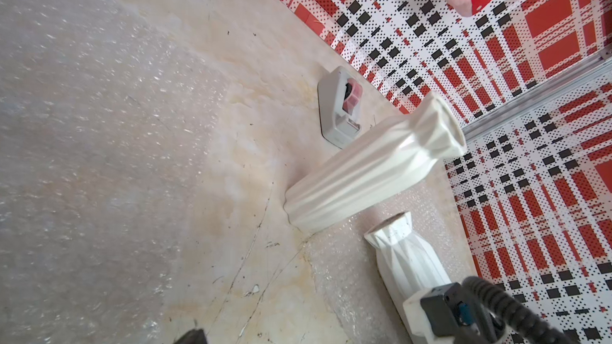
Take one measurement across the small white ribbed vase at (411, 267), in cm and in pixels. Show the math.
Actual size: about 7.6 cm
Edge pixels: (384, 282), (436, 254)
Size in the image = sqrt((436 - 384)^2 + (282 - 254)^2) = 59 px
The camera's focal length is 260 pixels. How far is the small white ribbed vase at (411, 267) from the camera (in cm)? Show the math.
Distance = focal length * actual size / size in the image = 260 * 7.6 / 59 = 33.5 cm
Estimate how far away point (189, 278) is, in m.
0.201
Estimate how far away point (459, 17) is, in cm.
55.7
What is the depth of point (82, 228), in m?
0.168
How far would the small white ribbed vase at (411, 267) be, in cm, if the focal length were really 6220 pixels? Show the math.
Distance = focal length * actual size / size in the image = 6220 * 7.6 / 59 = 801.2 cm
